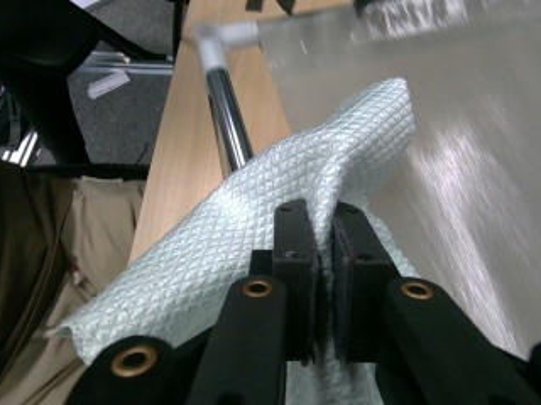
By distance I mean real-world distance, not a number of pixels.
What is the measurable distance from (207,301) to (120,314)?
2.0 cm

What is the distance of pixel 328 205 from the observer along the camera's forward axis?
0.095 metres

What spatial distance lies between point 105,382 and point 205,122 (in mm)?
362

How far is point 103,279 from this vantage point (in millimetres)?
409

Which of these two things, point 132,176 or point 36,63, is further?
point 132,176

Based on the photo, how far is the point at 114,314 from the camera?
8.3 cm

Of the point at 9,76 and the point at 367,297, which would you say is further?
the point at 9,76

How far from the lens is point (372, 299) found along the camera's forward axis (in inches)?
2.90

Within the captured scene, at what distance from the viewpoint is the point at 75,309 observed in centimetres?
39.5

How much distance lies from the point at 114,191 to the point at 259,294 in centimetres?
42.3

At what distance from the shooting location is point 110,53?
1.295 metres

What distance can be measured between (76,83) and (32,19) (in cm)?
97.4

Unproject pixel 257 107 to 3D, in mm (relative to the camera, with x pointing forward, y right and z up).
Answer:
(400, -14, 104)

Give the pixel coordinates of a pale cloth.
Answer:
[224, 235]

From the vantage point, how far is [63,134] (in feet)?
1.764

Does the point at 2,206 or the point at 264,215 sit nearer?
the point at 264,215

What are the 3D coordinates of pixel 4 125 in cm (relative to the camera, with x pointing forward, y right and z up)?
(111.2, -79.9, 23.1)

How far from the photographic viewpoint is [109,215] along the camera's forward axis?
0.427 meters
